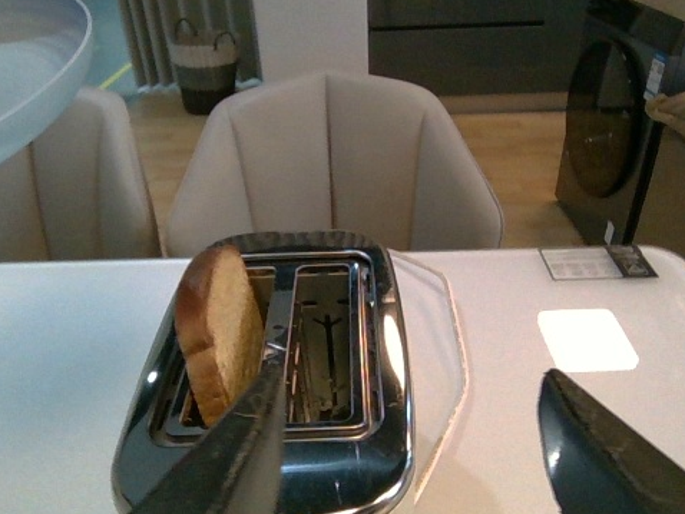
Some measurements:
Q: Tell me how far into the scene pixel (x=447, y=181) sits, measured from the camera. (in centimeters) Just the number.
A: 84.8
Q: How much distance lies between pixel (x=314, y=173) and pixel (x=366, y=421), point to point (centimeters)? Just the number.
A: 66.8
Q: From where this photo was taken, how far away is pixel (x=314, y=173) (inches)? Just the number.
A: 36.0
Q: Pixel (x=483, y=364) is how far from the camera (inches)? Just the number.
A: 22.7
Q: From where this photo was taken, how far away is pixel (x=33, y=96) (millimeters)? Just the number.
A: 234
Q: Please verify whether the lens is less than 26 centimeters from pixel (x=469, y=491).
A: no
